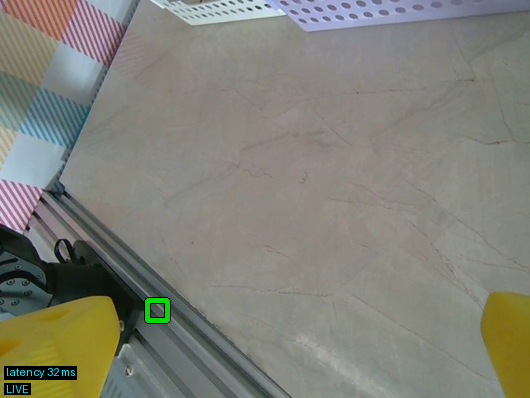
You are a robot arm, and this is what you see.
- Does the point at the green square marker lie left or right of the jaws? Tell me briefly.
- Left, as far as I can tell.
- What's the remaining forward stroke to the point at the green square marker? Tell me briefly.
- The point at the green square marker: 8.9 in.
